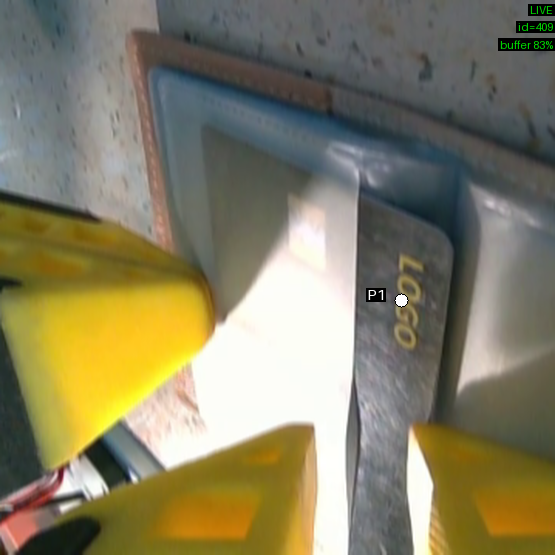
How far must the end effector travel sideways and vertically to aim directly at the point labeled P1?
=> right: 0.2 inches; up: 1.0 inches
